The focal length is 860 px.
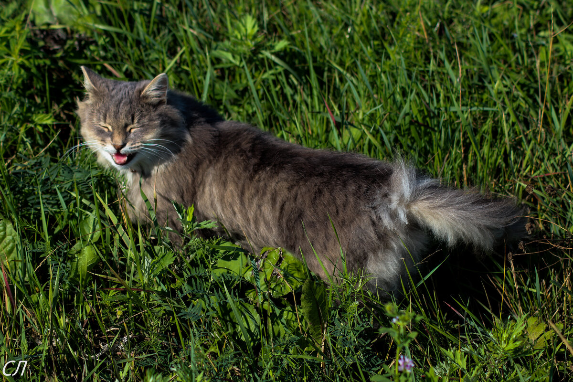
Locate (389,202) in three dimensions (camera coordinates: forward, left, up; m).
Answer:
(4.25, -0.51, -0.06)

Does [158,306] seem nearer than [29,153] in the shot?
Yes

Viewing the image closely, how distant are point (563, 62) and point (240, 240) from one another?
3347 millimetres

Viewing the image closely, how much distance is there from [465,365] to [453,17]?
478cm

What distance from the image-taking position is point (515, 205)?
4.54 m

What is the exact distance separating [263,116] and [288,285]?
112 inches

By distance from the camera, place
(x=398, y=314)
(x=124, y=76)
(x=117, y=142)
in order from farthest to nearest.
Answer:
(x=124, y=76) > (x=117, y=142) > (x=398, y=314)

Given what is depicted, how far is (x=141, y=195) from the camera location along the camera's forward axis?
5.29 metres

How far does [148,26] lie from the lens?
7.95 metres

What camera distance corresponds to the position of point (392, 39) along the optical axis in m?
7.52

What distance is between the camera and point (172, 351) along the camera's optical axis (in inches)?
159

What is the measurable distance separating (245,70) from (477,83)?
1.90 metres

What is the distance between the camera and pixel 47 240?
4.78 meters

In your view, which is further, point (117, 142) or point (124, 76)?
point (124, 76)

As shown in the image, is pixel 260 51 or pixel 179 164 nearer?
pixel 179 164

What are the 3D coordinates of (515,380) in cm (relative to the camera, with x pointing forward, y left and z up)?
(386, -103, -85)

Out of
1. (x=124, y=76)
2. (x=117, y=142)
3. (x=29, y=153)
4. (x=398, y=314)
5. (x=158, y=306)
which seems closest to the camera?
(x=398, y=314)

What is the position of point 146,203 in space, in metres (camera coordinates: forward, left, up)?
(4.95, 0.80, -0.07)

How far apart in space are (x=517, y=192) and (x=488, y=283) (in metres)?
0.82

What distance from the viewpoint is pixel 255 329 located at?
4.23 metres

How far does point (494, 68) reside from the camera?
6.89 metres

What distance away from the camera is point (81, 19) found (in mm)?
7414

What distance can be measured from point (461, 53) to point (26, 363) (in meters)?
4.80
